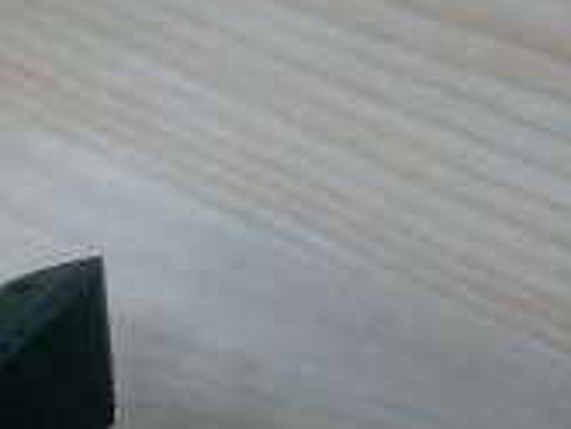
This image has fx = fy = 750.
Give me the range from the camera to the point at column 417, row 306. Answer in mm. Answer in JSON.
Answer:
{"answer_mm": 125}
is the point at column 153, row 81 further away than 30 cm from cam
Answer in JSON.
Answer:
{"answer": false}
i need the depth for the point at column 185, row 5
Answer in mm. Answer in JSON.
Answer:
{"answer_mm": 171}
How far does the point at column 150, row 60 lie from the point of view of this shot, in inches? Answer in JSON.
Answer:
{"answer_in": 6.4}
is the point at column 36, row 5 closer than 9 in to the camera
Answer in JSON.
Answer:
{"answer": true}
